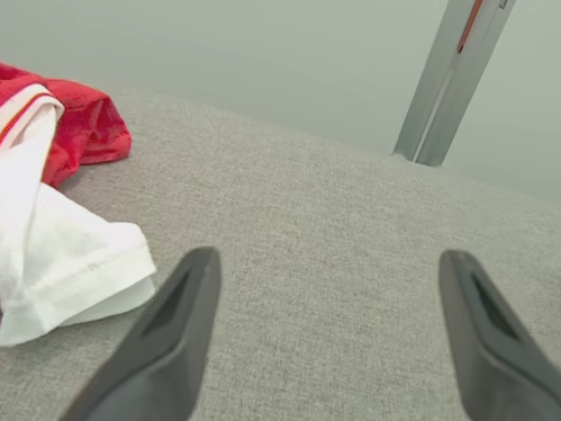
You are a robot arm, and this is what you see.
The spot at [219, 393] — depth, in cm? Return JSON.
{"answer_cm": 21.9}
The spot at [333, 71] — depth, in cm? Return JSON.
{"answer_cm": 75.4}
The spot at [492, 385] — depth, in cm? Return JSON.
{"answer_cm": 7.7}
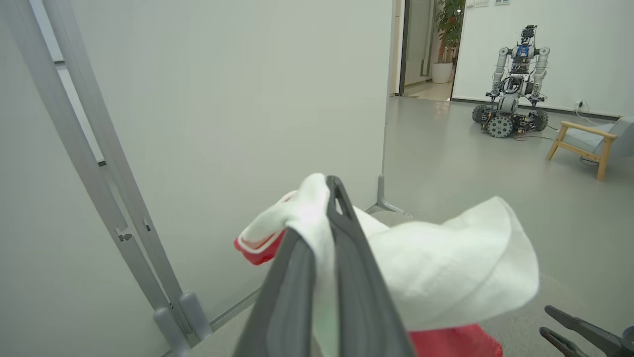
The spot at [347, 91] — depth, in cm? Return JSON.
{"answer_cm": 87.9}
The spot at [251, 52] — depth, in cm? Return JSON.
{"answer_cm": 60.3}
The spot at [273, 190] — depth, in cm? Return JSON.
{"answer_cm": 77.3}
